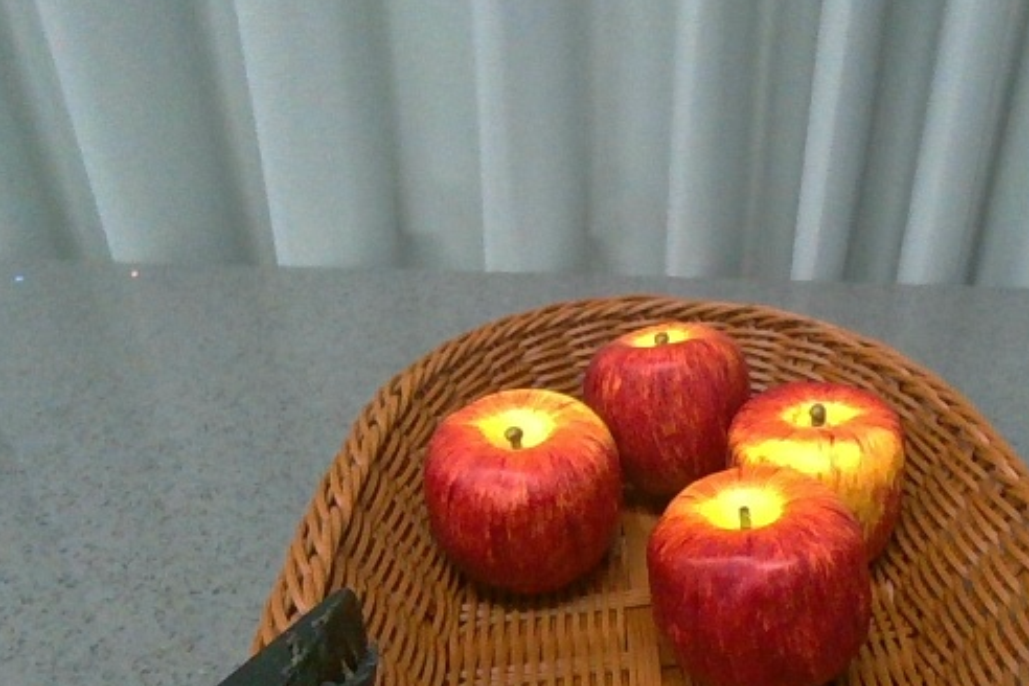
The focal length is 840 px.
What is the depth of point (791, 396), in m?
0.320
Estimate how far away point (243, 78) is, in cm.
60.2
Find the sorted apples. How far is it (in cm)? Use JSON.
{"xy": [758, 578], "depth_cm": 23.9}
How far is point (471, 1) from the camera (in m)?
0.551
